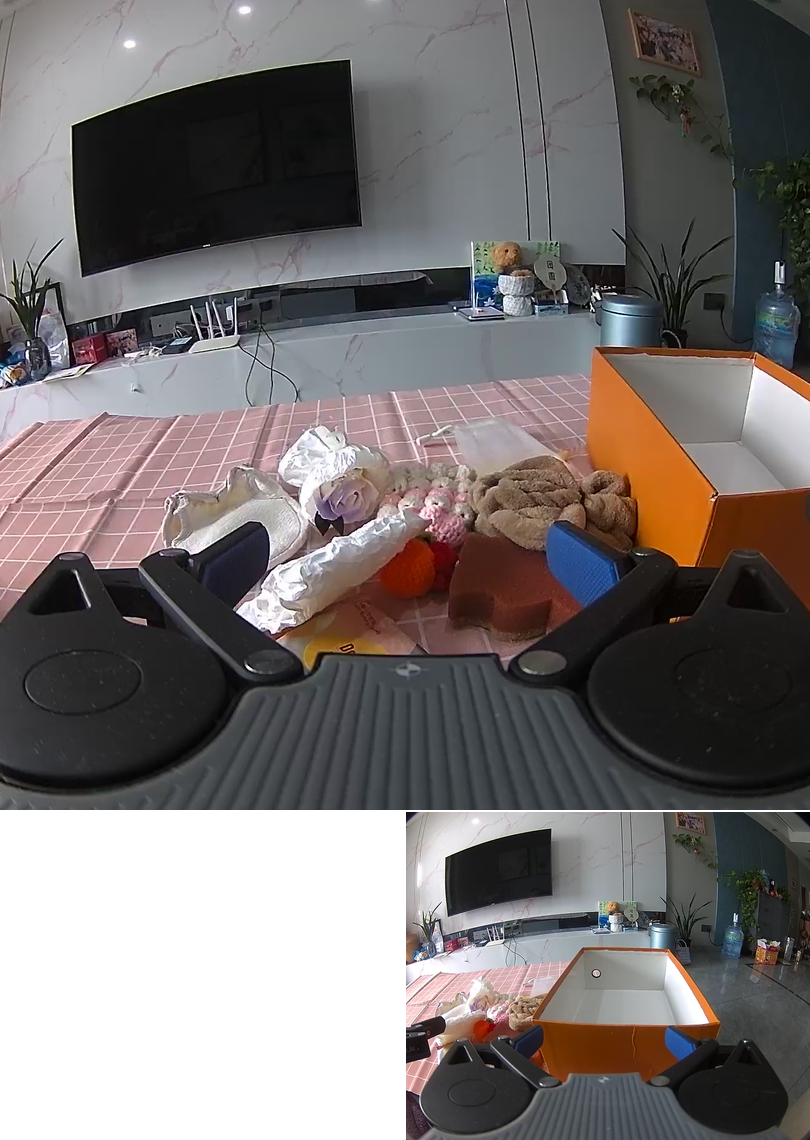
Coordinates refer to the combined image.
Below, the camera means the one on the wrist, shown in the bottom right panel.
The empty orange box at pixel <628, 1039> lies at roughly 0.2m from the camera.
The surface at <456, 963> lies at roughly 1.4m from the camera.
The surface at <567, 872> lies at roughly 1.6m from the camera.
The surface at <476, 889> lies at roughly 1.4m from the camera.
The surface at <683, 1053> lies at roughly 0.1m from the camera.
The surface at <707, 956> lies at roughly 2.0m from the camera.
